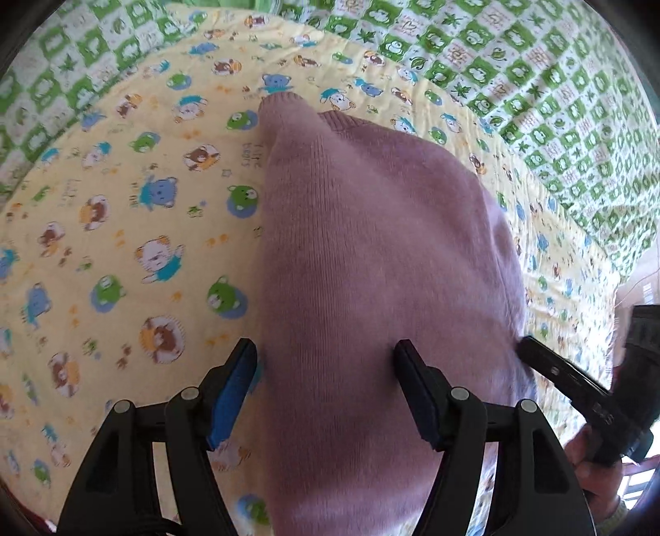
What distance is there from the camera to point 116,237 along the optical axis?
0.412ft

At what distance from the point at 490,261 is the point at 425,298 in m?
0.081

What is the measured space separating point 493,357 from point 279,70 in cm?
30.1

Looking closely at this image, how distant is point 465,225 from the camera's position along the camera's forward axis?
17.1cm

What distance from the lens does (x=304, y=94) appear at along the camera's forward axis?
0.613 feet

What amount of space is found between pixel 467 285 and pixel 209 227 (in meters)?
0.175

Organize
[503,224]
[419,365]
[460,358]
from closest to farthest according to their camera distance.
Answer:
[419,365] < [460,358] < [503,224]

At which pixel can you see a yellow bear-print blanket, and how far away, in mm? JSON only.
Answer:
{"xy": [123, 231], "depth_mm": 129}

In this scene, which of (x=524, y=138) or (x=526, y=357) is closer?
(x=526, y=357)

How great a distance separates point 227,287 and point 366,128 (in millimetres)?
153

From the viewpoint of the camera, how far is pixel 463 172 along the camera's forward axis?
0.183 m

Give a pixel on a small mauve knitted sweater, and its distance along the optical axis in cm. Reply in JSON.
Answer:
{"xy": [371, 247], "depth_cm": 13.4}

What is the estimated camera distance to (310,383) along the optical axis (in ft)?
0.337

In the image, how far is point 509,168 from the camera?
0.314m

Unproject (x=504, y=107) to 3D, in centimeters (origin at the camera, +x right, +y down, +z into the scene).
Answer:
(29.2, -26.9, 27.4)

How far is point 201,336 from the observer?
0.135 meters

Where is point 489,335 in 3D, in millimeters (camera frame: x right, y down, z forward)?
(116, 44, 151)

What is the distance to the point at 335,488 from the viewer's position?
3.44 inches

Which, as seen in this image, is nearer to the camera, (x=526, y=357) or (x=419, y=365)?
(x=419, y=365)
